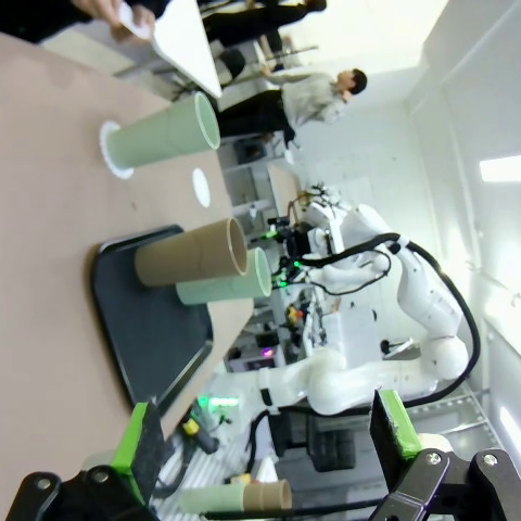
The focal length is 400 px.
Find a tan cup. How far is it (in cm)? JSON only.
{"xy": [212, 250], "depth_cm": 54.4}
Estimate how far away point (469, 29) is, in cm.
261.7
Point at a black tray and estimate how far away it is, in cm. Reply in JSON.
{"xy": [159, 337], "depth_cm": 62.0}
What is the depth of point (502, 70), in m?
2.380
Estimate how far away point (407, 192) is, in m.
4.675
